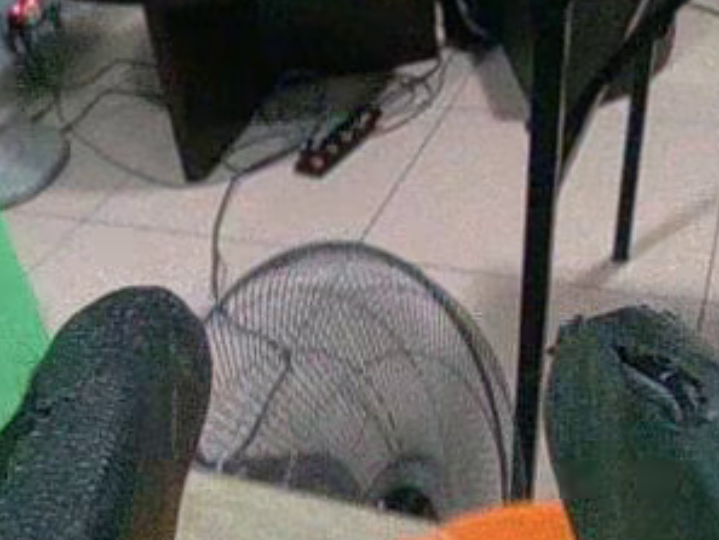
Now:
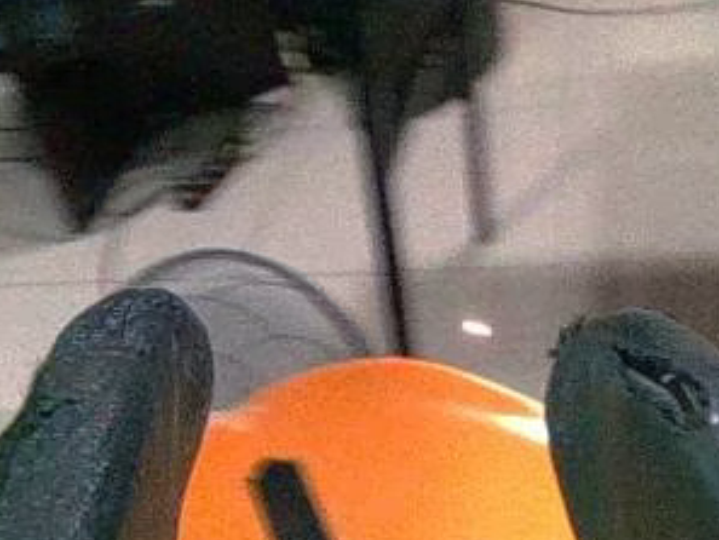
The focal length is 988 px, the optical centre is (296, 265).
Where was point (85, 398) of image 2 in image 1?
on the gripper
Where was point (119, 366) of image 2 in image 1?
on the gripper
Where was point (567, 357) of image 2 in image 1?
on the gripper
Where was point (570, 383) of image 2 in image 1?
on the gripper
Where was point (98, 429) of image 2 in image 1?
on the gripper
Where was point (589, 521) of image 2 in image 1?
on the gripper
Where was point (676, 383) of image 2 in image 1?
on the gripper
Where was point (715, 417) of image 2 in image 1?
on the gripper
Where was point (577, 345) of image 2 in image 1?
on the gripper
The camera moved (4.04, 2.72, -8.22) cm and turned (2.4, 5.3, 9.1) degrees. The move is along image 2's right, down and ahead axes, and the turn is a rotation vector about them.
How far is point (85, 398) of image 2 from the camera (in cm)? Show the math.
Same point in image 1: it moves with the camera, so can't triangulate
Estimated depth ~ 7.5 cm
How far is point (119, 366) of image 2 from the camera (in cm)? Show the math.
Same point in image 1: it moves with the camera, so can't triangulate
Estimated depth ~ 7.8 cm
